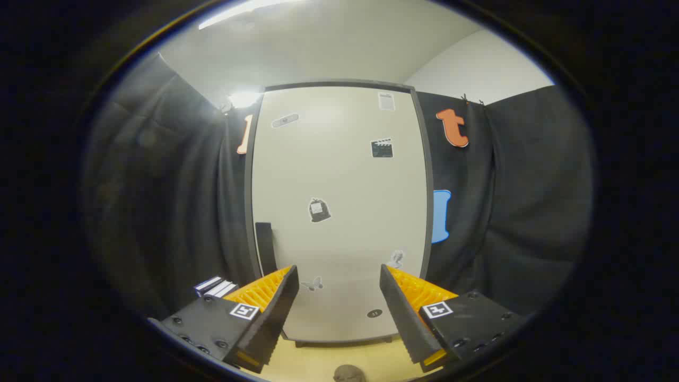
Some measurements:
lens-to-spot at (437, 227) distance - 78.7 cm
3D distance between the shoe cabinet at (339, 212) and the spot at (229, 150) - 93.3 cm
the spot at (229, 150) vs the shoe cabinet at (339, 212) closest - The shoe cabinet at (339, 212)
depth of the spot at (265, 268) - 27.9 cm
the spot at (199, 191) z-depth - 68.1 cm
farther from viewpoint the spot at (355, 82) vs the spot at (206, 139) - The spot at (206, 139)
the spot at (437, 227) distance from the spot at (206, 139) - 139.6 cm
